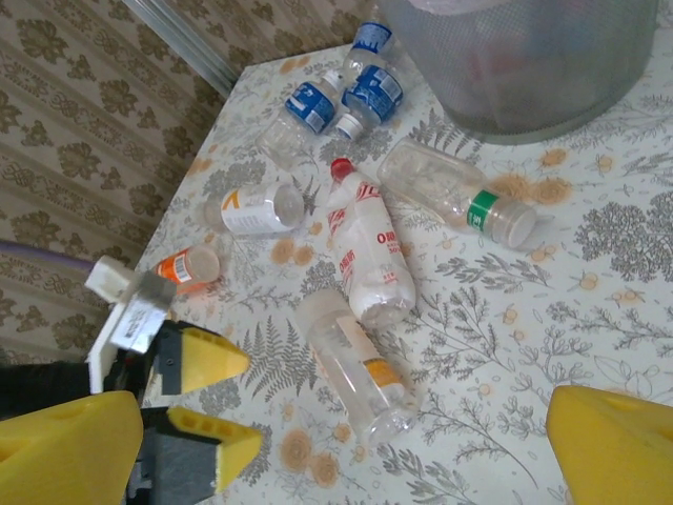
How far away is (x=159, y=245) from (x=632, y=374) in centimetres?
71.6

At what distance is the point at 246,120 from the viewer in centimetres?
77.2

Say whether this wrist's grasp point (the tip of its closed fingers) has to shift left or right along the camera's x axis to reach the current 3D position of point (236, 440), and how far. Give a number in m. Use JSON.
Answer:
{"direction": "left", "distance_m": 0.064}

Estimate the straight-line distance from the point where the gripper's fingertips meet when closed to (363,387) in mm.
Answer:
267

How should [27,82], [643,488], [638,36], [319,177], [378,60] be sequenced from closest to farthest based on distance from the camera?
[643,488] < [638,36] < [378,60] < [319,177] < [27,82]

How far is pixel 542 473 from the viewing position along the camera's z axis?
11.87 inches

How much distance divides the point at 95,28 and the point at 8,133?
0.24m

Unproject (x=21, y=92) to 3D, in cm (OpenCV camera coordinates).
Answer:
(-51.1, -25.7, 65.2)

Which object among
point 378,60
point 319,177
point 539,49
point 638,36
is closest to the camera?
point 539,49

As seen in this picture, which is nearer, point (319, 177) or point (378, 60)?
point (378, 60)

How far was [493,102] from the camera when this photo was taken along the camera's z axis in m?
0.38

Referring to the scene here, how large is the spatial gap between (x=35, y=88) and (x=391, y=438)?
75.8 cm

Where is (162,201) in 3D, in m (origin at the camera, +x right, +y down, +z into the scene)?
(-0.370, -0.106, 0.853)

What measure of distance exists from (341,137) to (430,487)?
17.75 inches

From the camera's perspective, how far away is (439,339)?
15.32 inches

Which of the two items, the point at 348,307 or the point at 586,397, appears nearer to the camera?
the point at 586,397

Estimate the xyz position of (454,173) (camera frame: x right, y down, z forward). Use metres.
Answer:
(0.109, -0.075, 0.387)

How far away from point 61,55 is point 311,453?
0.75 m

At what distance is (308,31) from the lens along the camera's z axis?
71.4 cm

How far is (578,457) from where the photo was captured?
0.272 feet

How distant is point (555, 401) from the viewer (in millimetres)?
92

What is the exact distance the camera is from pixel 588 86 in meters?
0.36

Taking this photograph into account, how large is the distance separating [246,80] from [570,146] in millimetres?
661

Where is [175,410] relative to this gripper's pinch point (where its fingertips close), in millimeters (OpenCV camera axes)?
(-100, 60, 152)

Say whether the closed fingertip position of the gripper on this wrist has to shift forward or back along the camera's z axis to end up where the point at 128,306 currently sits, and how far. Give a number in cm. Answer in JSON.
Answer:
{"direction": "forward", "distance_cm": 15.4}

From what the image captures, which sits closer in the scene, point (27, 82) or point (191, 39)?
point (27, 82)

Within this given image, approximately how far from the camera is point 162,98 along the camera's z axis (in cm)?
82.8
